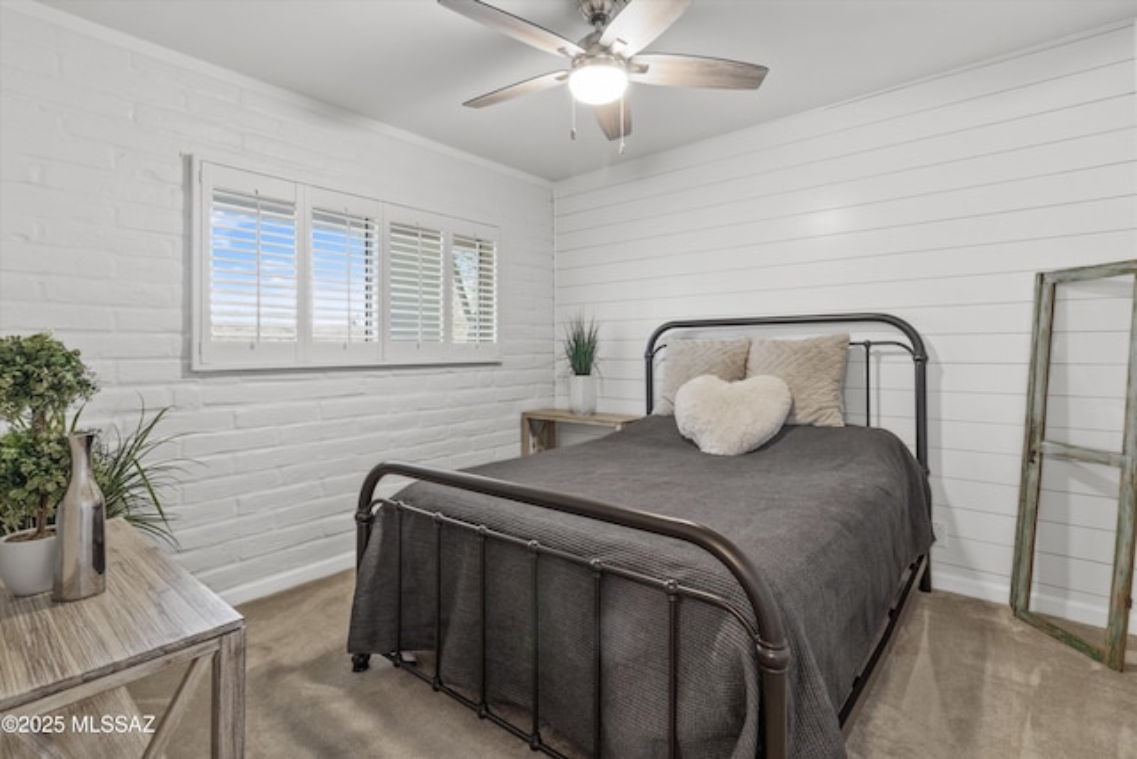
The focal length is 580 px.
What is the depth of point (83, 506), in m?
1.260
